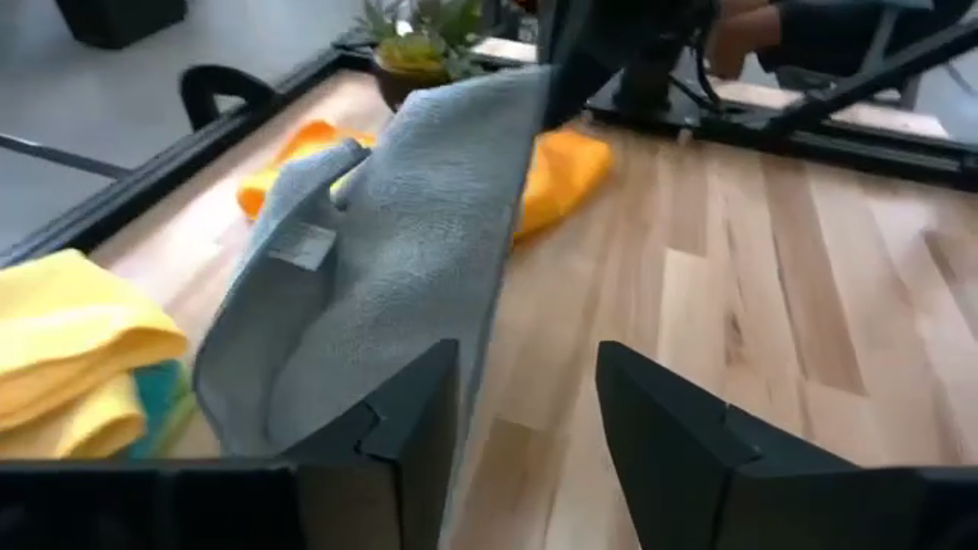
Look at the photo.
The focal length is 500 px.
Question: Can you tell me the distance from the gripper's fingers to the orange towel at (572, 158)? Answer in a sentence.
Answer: The Euclidean distance from the gripper fingertips to the orange towel at (572, 158) is 37.7 centimetres.

